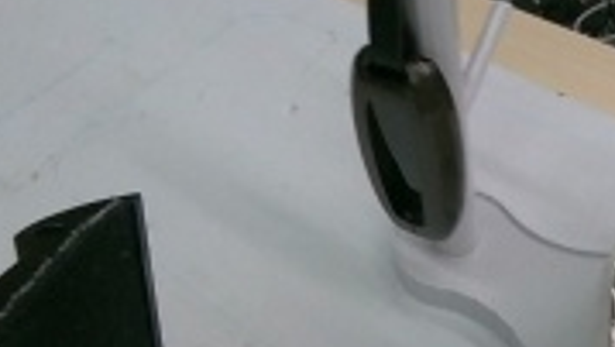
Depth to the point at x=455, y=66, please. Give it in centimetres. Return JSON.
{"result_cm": 25.1}
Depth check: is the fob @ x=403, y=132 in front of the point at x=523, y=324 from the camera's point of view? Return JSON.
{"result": true}
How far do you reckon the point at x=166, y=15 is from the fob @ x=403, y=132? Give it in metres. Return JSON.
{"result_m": 0.305}
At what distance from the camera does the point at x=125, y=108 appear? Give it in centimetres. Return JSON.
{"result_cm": 45.9}
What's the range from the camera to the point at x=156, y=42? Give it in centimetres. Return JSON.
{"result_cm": 49.8}
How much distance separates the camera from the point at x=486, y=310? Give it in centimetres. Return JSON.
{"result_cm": 30.7}
